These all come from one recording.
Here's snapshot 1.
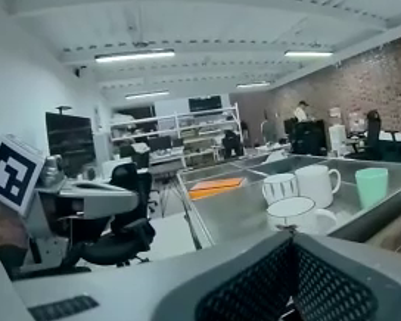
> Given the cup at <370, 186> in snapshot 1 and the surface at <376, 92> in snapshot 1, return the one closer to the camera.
The cup at <370, 186> in snapshot 1
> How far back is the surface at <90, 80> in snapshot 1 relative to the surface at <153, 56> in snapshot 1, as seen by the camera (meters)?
Roughly 1.30 meters
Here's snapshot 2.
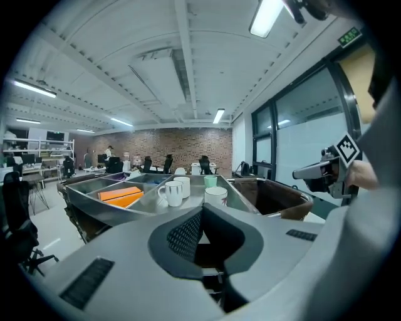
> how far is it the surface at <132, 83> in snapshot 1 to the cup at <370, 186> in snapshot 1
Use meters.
Roughly 5.42 meters
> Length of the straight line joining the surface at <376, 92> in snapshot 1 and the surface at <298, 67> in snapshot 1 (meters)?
Roughly 1.99 meters
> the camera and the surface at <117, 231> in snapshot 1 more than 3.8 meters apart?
No
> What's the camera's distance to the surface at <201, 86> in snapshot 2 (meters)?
Roughly 2.12 meters
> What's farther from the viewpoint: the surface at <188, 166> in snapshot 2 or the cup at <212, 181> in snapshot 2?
The surface at <188, 166> in snapshot 2
